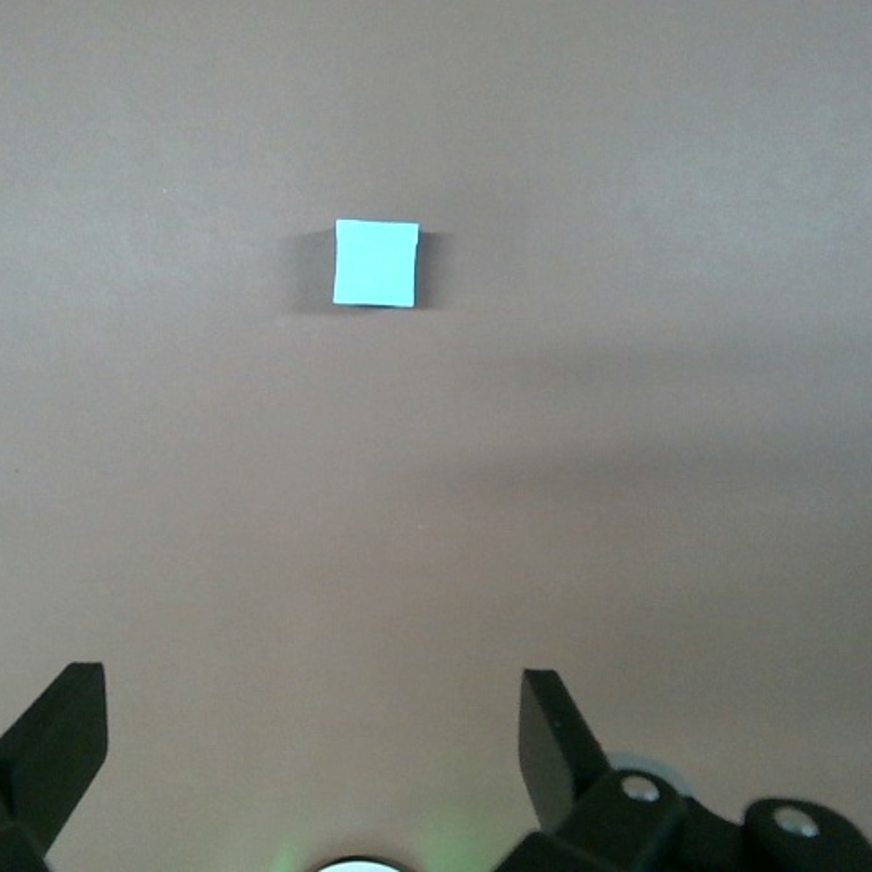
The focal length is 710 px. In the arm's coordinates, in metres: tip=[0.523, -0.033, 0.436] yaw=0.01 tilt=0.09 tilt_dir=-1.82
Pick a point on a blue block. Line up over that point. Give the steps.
Blue block: pixel (375, 249)
Where the gripper would land: (357, 427)
Offset right in the picture: about 0.017 m
Offset up in the picture: about 0.144 m
Picture right, in the arm's axes = (cos(yaw), sin(yaw)) = (cos(0.01), sin(0.01)) = (1.000, 0.010)
Picture up, in the arm's axes = (-sin(yaw), cos(yaw)) = (-0.010, 1.000)
Move = offset right * picture right + offset up * picture up = 0.017 * (1.000, 0.010) + 0.144 * (-0.010, 1.000) = (0.016, 0.144) m
New position = tip + move = (0.523, -0.033) + (0.016, 0.144) = (0.539, 0.111) m
Length of the move = sqrt(0.016^2 + 0.144^2) = 0.145 m
Lined up to begin with (within 0.02 m)? 0.145 >= 0.02, so no
